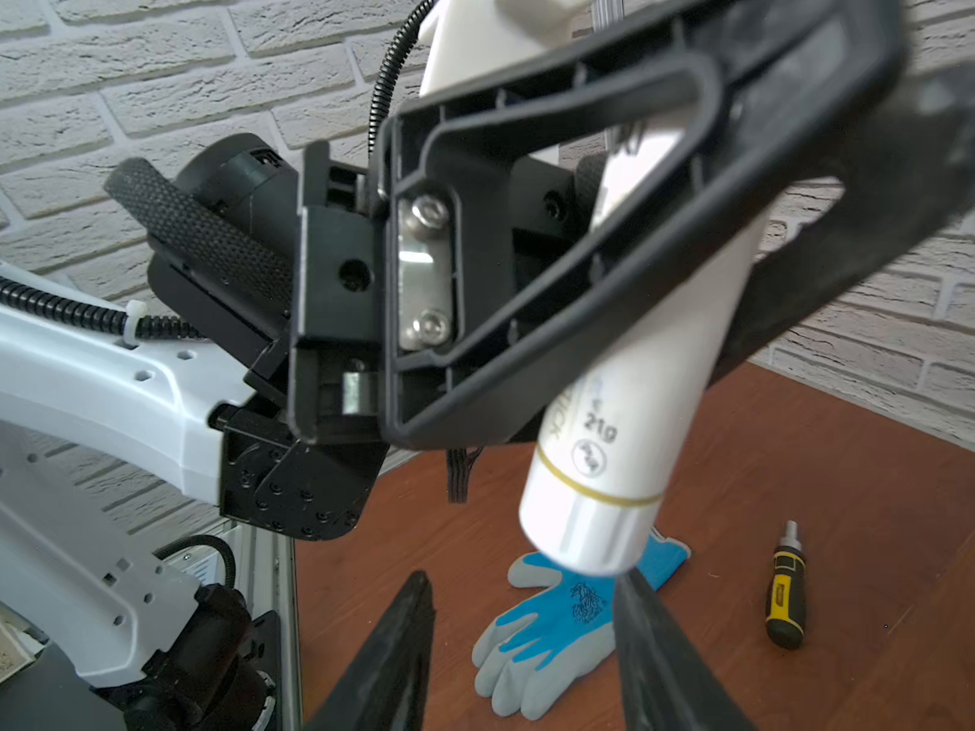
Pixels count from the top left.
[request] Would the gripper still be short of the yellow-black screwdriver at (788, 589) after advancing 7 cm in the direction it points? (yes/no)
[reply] Yes.
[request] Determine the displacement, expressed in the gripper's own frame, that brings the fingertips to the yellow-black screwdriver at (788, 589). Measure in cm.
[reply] 23.1 cm to the right, 23.7 cm down, 16.5 cm forward.
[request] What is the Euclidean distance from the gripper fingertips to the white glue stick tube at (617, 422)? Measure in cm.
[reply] 5.5 cm.
